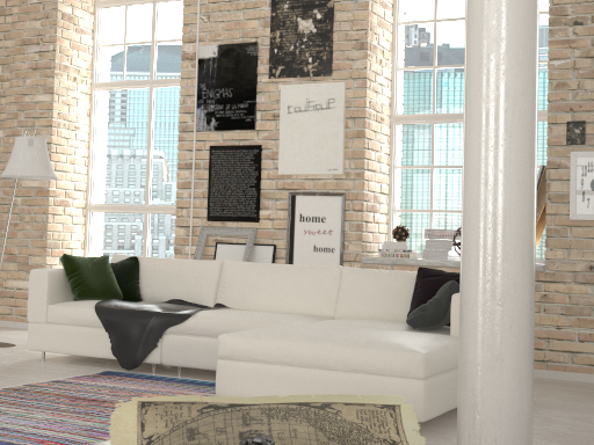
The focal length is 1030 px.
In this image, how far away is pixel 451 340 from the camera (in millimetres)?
5894

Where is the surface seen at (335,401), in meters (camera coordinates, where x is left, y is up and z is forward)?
(-0.17, -0.81, 4.77)

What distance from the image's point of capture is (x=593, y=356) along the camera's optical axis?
800 centimetres

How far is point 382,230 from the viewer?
30.0ft

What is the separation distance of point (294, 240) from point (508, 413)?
5.52 meters

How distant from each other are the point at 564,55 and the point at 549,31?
0.22 meters

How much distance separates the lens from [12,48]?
1021 cm

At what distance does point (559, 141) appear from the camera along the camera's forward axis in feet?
26.7

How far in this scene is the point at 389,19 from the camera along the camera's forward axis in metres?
9.24

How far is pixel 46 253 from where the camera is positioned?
32.6ft

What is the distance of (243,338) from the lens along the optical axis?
18.4 feet

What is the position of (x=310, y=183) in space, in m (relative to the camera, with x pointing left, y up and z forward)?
(-0.11, 0.33, 8.90)

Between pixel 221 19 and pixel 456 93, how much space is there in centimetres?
217

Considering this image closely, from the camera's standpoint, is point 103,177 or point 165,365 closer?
point 165,365

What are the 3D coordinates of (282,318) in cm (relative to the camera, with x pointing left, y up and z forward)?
(10, -62, 681)

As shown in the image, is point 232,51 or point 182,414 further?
point 232,51

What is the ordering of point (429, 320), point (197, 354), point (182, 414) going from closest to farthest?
point (182, 414)
point (429, 320)
point (197, 354)

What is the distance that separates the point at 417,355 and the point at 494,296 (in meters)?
1.79

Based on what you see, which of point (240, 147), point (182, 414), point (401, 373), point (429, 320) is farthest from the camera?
point (240, 147)

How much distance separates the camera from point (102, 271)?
302 inches

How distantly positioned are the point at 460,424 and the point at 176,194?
6.14 metres

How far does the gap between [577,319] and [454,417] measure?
2468 millimetres

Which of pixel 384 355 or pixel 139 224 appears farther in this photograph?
pixel 139 224
